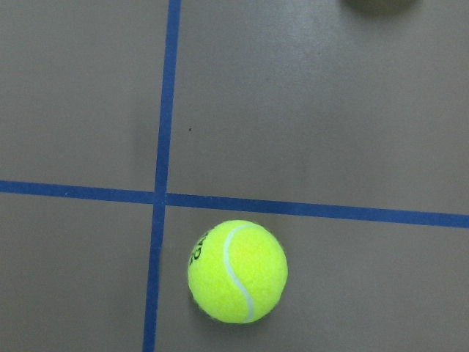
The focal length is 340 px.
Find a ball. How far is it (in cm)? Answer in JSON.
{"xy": [238, 269], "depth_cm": 20.7}
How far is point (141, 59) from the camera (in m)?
0.279
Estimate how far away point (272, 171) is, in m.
0.271
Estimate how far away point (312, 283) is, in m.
0.268
